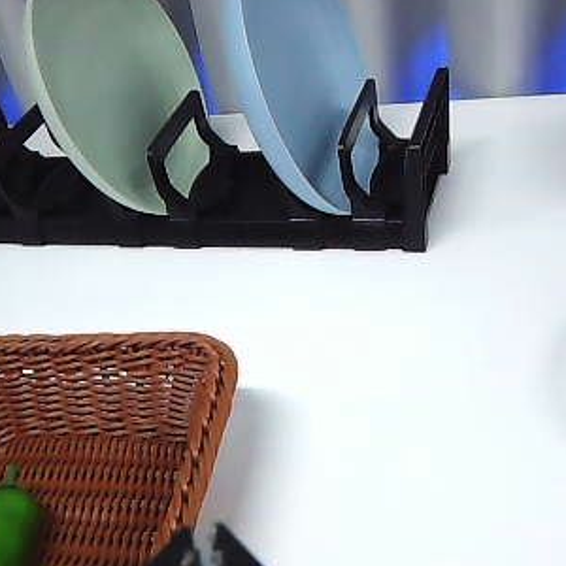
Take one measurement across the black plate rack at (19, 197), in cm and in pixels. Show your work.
Actual span ≈ 11.2 cm
Opposite edges: (181, 102), (181, 246)
Span in pixels = 246 - 102 = 144 px
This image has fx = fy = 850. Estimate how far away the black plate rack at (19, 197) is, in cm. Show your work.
Depth = focal length × actual span / span in pixels = 850 × 11.2 / 144 = 66.1 cm
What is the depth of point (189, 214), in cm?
64.8
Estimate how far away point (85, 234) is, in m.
0.687
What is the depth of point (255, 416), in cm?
50.3
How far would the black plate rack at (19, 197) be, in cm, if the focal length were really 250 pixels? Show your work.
Depth = focal length × actual span / span in pixels = 250 × 11.2 / 144 = 19.4 cm
